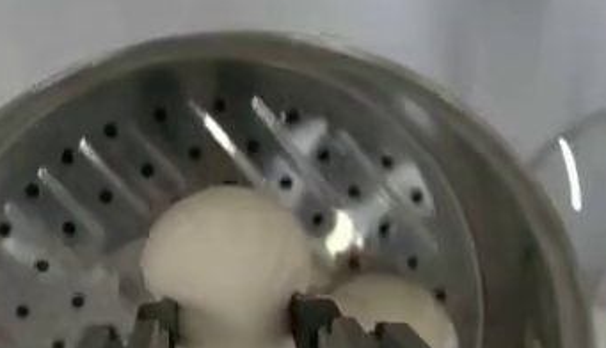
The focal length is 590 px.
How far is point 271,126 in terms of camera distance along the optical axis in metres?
0.28

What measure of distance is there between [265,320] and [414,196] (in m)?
0.11

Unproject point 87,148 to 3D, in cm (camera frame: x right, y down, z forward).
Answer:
(-9.9, -1.2, 25.9)

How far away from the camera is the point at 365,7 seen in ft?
1.45

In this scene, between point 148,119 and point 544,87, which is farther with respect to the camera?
point 544,87

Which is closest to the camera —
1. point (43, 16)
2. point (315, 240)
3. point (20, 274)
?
point (20, 274)

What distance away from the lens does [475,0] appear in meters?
0.47

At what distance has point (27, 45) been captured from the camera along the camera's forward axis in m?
0.38

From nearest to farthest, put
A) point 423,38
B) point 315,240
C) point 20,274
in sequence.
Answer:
point 20,274 → point 315,240 → point 423,38

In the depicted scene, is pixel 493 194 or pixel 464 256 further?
pixel 464 256

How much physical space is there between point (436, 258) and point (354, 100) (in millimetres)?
95

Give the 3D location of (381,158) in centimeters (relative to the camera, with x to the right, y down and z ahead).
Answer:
(3.6, -0.7, 29.3)

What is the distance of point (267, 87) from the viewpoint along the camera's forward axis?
27.3cm

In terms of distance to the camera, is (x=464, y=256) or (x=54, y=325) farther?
(x=464, y=256)

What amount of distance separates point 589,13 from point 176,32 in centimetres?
32.1

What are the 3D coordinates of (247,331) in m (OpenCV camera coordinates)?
(-0.022, 0.062, 0.232)

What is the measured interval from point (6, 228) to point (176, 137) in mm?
90

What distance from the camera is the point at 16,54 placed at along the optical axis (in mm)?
375

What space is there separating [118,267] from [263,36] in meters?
0.14

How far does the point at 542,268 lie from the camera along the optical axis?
0.849ft

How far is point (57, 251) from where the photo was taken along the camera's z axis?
0.866ft

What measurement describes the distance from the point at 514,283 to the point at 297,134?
0.12m

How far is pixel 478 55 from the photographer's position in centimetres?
47.2
